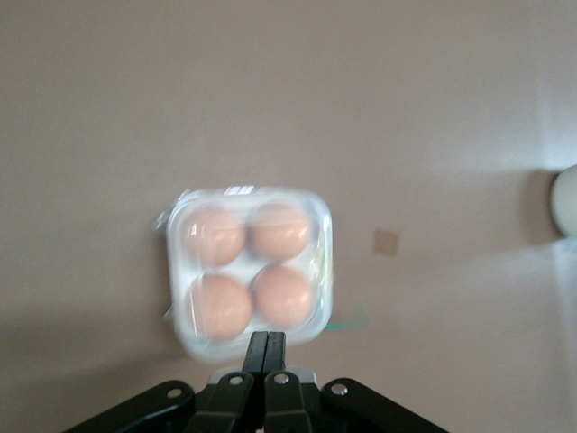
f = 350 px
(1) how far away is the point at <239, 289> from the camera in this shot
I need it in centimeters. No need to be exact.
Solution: Approximately 24 cm.
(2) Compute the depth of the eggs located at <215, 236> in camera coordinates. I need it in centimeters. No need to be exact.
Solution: It's roughly 23 cm from the lens.
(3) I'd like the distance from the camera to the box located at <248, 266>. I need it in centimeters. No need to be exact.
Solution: Its depth is about 25 cm.
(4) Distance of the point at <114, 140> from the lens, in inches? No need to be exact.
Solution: 10 in.
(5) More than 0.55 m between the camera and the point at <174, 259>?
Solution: No
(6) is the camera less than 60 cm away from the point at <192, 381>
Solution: Yes
